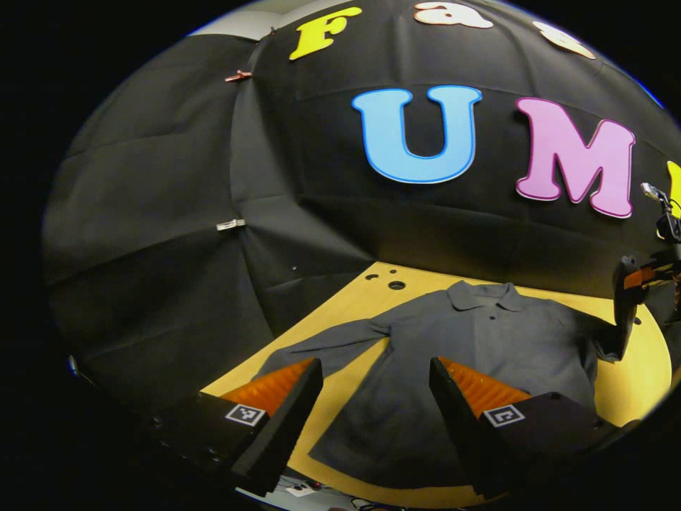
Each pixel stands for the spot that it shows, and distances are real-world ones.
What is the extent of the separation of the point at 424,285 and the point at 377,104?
0.60 metres

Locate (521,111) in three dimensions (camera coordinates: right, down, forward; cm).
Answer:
(37.8, -37.8, 27.9)

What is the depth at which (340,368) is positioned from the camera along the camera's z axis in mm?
370

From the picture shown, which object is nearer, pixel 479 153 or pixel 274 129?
pixel 479 153

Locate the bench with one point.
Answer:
[640,369]

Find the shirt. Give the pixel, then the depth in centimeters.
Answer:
(477,348), 33.6 centimeters

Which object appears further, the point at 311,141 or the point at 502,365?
the point at 311,141

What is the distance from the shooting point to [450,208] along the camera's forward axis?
52.3 cm

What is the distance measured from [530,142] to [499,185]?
0.15m

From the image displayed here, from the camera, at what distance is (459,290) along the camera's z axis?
53.8 cm

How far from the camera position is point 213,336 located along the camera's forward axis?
26.50 inches

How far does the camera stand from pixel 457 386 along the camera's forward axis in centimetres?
9.5

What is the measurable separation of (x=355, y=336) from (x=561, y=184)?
2.038ft

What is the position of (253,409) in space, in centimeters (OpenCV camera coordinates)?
(-4.4, 7.8, 7.5)

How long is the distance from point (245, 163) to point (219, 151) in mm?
116

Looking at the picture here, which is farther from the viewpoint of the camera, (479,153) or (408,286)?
(408,286)

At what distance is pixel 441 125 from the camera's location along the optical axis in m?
0.41

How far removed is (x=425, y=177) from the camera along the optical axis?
1.652 feet

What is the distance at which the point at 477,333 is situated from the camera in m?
0.37
